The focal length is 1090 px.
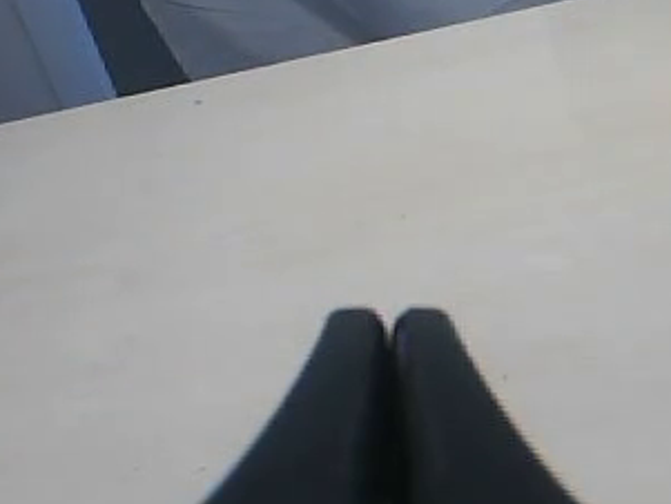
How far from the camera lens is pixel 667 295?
0.424m

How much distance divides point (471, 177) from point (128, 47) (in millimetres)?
570

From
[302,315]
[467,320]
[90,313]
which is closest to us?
[467,320]

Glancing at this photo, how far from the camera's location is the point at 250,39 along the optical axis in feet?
3.207

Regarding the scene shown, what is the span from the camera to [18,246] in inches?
23.56

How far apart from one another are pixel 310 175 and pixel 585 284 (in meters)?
0.182

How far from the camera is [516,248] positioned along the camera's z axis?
0.474m

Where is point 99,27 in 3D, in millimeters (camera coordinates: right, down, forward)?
(-220, -207, 1011)

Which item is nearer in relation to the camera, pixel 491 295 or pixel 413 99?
pixel 491 295

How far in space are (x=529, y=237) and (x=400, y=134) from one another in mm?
131

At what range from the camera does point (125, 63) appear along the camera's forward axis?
3.370ft

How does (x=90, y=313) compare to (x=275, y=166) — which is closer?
(x=90, y=313)

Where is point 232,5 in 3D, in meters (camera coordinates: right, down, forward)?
(-0.092, -0.217, 0.958)

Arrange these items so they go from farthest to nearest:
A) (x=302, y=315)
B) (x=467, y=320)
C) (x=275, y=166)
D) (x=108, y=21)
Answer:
(x=108, y=21), (x=275, y=166), (x=302, y=315), (x=467, y=320)

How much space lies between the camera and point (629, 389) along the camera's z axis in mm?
391

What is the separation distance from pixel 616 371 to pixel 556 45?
10.84 inches

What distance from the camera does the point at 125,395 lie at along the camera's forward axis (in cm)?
46.7

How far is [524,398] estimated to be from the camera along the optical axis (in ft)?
1.316

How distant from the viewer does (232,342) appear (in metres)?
0.476

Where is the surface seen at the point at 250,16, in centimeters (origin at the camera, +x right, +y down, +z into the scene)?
(-7.6, -20.8, 96.0)

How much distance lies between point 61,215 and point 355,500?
0.554 meters

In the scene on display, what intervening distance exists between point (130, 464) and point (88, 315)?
11.2 centimetres

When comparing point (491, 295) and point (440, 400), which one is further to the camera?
point (491, 295)
